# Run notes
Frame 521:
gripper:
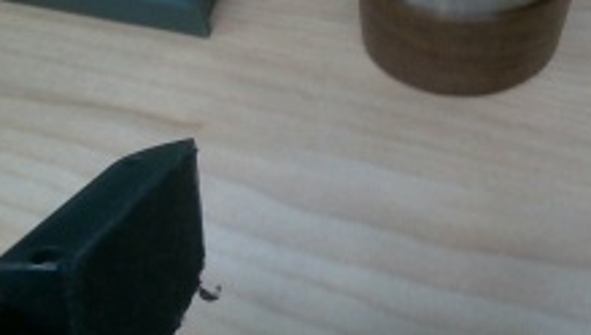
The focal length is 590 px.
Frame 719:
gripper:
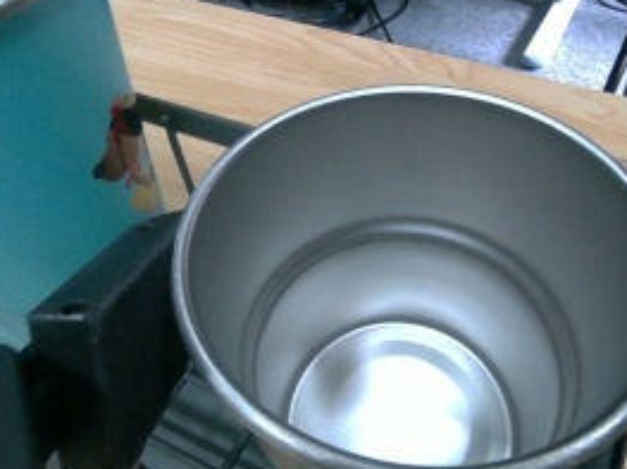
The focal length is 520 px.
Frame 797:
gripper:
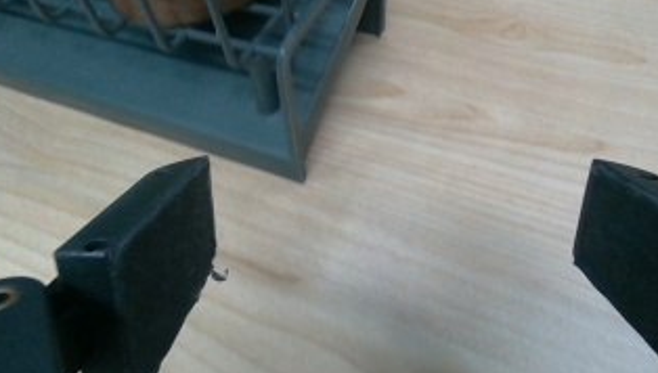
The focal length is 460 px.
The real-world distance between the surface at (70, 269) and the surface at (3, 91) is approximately 20.3 centimetres.
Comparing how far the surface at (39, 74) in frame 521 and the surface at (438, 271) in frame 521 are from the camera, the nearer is the surface at (438, 271) in frame 521.
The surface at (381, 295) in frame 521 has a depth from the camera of 14.5 centimetres.
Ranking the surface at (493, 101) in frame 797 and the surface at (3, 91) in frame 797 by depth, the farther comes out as the surface at (3, 91) in frame 797.
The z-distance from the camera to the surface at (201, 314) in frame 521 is 15.0 centimetres.
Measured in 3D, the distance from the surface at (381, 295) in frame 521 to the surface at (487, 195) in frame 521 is 4.0 centimetres.
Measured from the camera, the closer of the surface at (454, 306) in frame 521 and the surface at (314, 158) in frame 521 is the surface at (454, 306) in frame 521.
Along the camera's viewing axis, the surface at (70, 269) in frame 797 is 6.3 centimetres out.
